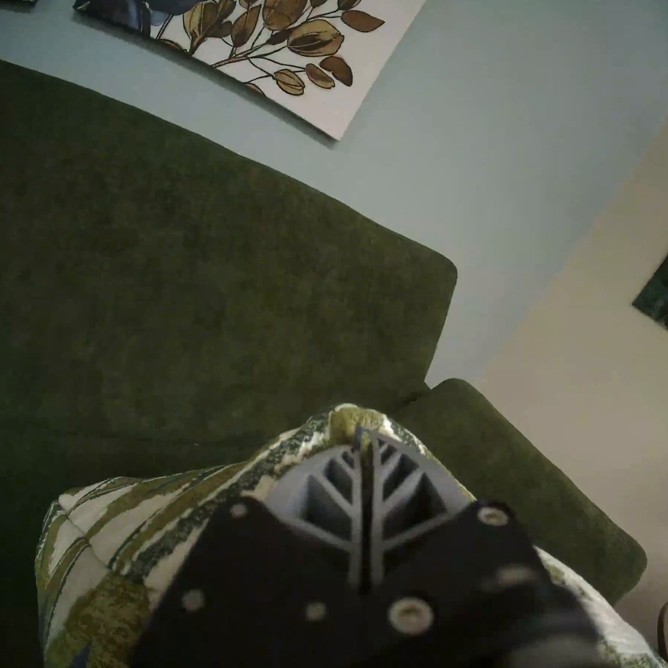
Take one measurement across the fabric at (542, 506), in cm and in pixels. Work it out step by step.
Actual size: about 45.9 cm
Edge pixels: (425, 394), (630, 589)
Size in pixels = sqrt((630 - 425)^2 + (589 - 394)^2) = 283 px
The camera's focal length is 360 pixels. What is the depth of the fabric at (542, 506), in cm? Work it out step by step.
Depth = focal length * actual size / size in pixels = 360 * 45.9 / 283 = 58.4 cm
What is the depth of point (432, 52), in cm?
78.3
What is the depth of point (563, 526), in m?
0.488
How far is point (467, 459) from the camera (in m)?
0.588
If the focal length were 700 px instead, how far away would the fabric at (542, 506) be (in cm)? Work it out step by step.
Depth = focal length * actual size / size in pixels = 700 * 45.9 / 283 = 113.5 cm
